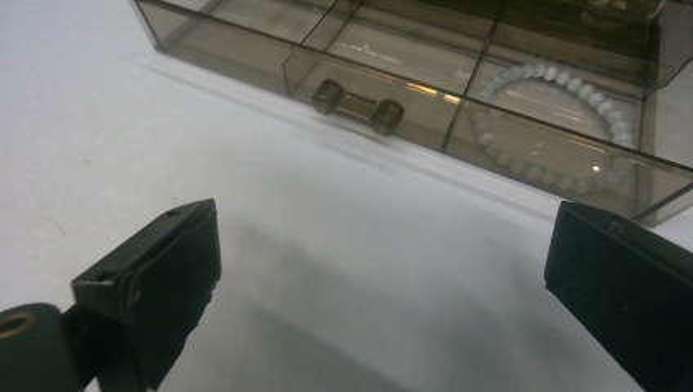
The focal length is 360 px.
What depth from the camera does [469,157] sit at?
0.139 m

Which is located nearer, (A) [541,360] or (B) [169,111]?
(A) [541,360]

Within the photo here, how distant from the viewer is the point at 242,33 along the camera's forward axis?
13.8 centimetres

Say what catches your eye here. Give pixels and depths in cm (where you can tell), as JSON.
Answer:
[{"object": "small bar handle", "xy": [357, 105], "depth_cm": 13.7}, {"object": "bead bracelet", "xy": [554, 123]}]

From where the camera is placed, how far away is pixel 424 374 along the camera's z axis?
102 millimetres

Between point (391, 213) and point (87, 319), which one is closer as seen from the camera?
point (87, 319)

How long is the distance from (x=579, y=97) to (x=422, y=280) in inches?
4.66

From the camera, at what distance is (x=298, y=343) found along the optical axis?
106 mm

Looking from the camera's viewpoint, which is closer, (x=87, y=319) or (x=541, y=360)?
(x=87, y=319)

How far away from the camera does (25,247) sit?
0.121 metres

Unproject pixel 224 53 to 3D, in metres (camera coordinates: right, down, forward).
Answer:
(-0.053, -0.062, 0.154)

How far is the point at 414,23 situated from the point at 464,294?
14.6 centimetres

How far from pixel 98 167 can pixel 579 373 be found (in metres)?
0.181

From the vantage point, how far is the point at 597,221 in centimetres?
7.4

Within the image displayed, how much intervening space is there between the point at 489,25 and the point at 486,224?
0.364 feet

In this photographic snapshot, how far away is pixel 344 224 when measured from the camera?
12.7cm

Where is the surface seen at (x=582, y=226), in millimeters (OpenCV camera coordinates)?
(51, 7, 75)

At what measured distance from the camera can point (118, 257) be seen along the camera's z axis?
2.39 inches
